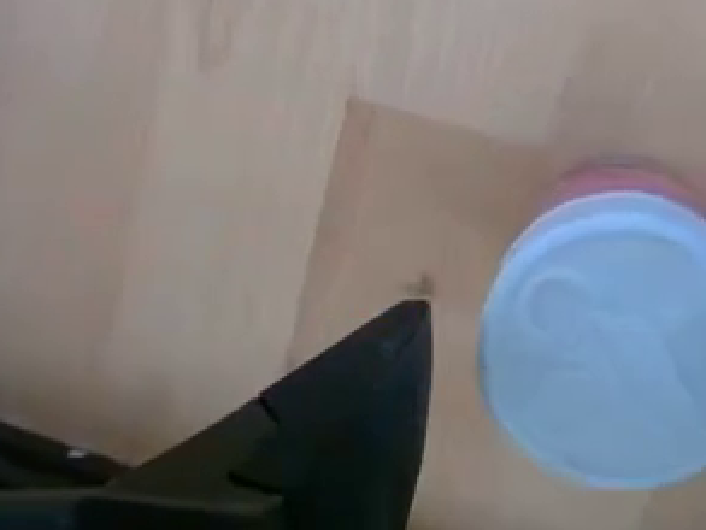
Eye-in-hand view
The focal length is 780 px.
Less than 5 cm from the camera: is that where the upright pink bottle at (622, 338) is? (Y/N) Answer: N
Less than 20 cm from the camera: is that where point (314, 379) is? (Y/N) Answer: Y
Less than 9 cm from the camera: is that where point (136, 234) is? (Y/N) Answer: N
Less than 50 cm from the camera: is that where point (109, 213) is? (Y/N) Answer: Y
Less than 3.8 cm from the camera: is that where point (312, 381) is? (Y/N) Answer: N
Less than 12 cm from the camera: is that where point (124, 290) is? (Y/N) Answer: N
